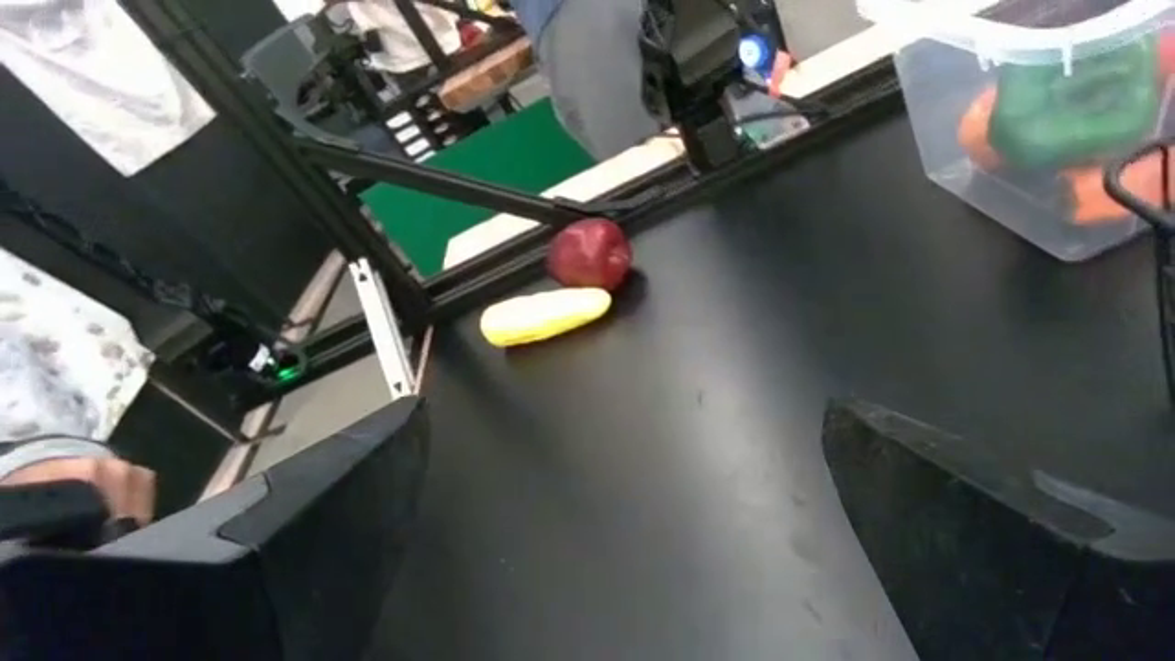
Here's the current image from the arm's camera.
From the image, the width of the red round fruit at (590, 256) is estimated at 7.3 centimetres.
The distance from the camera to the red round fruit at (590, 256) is 51.9 centimetres.
